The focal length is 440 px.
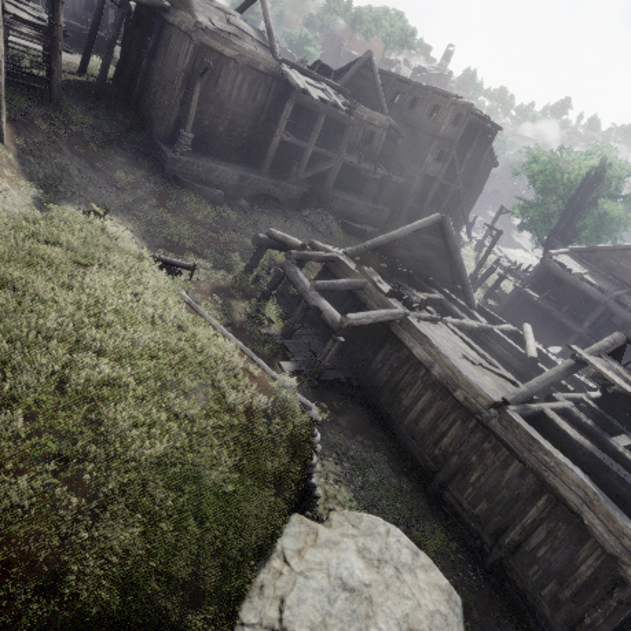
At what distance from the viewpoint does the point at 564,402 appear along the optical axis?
1520 centimetres

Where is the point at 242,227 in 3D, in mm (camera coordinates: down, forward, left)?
(-4570, 23135, 3743)

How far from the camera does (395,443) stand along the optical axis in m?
14.7

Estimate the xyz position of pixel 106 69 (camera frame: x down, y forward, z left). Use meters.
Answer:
(-13.73, 25.24, 11.61)

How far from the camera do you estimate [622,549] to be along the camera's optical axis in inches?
381

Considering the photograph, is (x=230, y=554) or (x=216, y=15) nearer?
(x=230, y=554)

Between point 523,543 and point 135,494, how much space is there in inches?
397

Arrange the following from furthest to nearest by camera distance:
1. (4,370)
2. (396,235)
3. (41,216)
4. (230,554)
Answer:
1. (396,235)
2. (41,216)
3. (230,554)
4. (4,370)

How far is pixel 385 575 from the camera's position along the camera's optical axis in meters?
8.89

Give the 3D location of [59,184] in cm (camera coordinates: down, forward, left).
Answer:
(-525, 1820, 1026)

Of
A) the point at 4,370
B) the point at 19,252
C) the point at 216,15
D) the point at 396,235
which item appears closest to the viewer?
the point at 4,370

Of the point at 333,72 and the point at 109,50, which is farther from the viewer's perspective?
the point at 333,72

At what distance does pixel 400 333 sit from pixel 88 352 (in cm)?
1030

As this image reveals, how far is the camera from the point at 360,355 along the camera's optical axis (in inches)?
657

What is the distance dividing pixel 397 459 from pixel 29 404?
10.7 meters

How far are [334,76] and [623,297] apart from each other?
79.9 ft

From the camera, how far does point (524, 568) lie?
11.2 meters

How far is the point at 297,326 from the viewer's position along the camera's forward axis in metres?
16.6

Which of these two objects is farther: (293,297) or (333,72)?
(333,72)

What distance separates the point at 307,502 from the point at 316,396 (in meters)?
4.29

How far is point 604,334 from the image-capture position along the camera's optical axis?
89.0 ft

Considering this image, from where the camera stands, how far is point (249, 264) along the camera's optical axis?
19.8 meters

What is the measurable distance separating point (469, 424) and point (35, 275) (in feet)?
38.2
